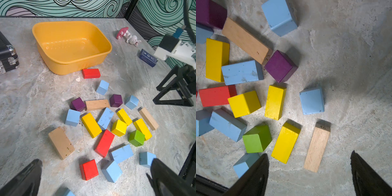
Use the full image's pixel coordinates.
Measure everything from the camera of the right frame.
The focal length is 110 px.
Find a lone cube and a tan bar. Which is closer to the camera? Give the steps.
Lone cube: at (312, 101), depth ≈ 14.9 cm
Tan bar: at (317, 145), depth ≈ 17.7 cm
Comparison: 14.9 < 17.7
Closer: lone cube
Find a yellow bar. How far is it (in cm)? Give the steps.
Position in the image: (275, 101)
Endpoints: (272, 118), (278, 86)
Apparent size = √((278 − 272)² + (118 − 86)²) = 33 px
True size ≈ 5.2 cm
Depth = focal length × true size / apparent size = 110 × 5.2 / 33 = 17.3 cm
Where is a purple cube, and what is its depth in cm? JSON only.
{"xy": [281, 66], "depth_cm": 14.7}
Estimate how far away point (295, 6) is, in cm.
15.6
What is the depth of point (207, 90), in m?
0.187
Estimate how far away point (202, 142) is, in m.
0.232
